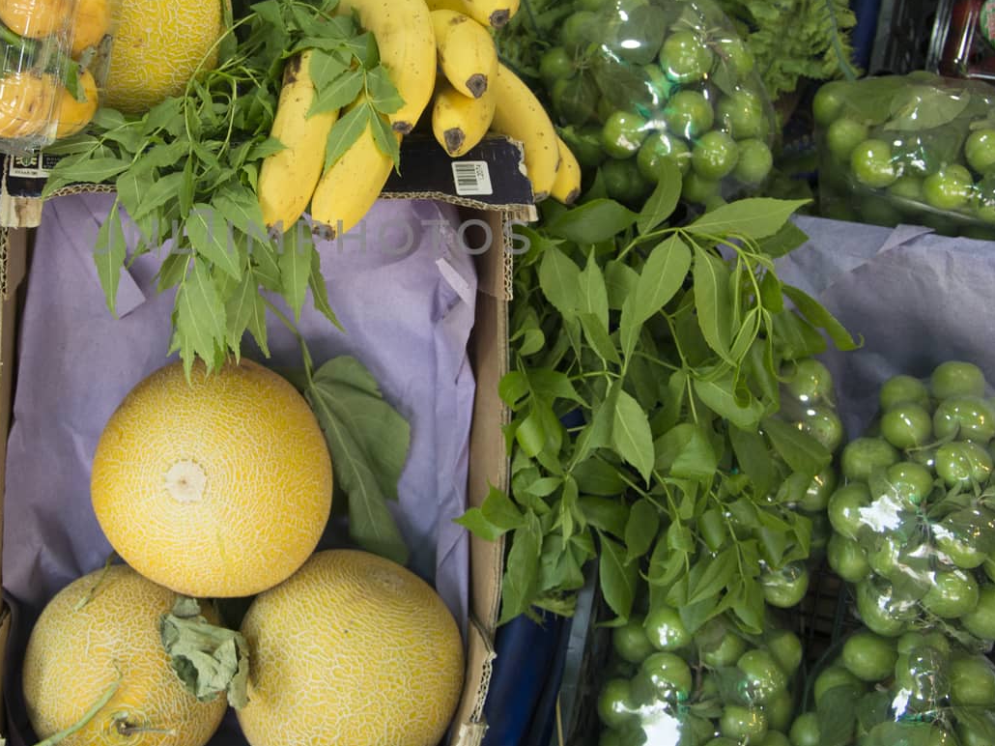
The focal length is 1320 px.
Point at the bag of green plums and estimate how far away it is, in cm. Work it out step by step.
Position in the image: (946, 510)
Edges: (946, 634), (950, 361)
Size in the image = √((950 − 946)² + (634 − 361)²) = 273 px
Physical size ≈ 19.0 cm
Distance = focal length × physical size ÷ size in the image = 1320 × 19.0 ÷ 273 = 91.9 cm
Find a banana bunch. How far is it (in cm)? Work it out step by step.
Position in the image: (424, 75)
Edges: (263, 199), (517, 11)
Size in the image = √((517 − 263)² + (199 − 11)²) = 316 px
Physical size ≈ 19.2 cm
Distance = focal length × physical size ÷ size in the image = 1320 × 19.2 ÷ 316 = 80.2 cm
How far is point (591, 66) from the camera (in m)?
1.022
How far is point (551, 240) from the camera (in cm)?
90.8
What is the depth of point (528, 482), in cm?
90.4
